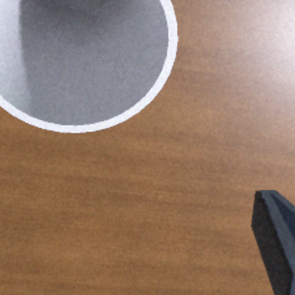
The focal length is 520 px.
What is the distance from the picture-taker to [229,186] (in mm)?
341

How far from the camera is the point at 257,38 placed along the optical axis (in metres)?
0.286

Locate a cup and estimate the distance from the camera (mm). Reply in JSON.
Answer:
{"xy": [71, 30], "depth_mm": 245}

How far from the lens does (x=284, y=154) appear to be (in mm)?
330

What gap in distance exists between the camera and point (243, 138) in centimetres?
32.1

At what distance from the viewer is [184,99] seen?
303 millimetres

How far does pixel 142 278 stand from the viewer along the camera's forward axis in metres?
0.379

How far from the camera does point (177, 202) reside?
1.131 feet
